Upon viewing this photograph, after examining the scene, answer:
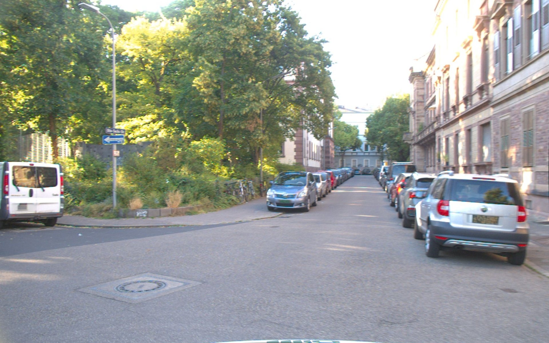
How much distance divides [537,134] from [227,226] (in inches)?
451

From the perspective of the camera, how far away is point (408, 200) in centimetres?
1360

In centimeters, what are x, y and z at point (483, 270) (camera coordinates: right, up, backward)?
(356, -169, -804)

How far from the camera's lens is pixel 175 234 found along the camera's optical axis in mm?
12515

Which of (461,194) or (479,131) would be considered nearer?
(461,194)

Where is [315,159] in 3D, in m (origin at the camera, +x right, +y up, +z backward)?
(5.17, 1.28, -66.06)

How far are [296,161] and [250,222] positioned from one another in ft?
121

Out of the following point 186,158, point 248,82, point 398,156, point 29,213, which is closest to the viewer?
point 29,213

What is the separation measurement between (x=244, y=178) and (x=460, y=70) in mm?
15318

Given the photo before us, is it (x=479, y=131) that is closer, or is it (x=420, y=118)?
(x=479, y=131)

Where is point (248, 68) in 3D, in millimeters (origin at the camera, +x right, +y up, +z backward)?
(-1848, 5808, -28005)

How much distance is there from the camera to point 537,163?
1656 cm

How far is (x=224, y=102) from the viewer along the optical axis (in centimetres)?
2633

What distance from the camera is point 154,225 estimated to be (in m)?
14.6

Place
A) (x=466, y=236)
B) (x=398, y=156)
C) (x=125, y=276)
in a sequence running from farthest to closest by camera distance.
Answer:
(x=398, y=156) → (x=466, y=236) → (x=125, y=276)

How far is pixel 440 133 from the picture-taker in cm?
3628

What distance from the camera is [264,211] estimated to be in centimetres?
1980

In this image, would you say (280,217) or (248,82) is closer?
(280,217)

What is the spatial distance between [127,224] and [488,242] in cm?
1093

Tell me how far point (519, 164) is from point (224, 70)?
17.2 metres

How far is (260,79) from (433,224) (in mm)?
22249

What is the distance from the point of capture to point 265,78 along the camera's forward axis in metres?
30.5

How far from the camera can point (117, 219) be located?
647 inches
